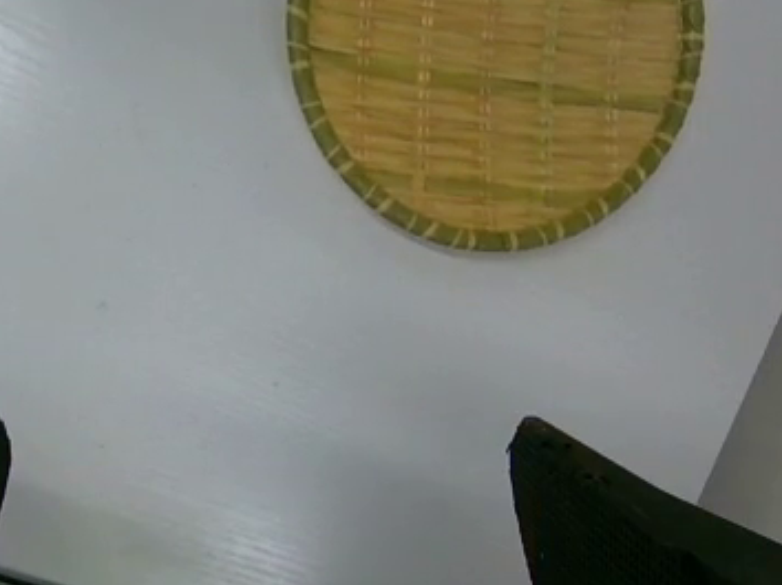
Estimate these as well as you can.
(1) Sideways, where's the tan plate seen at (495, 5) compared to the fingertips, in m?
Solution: right: 0.088
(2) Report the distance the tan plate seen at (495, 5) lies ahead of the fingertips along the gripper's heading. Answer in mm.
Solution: 246
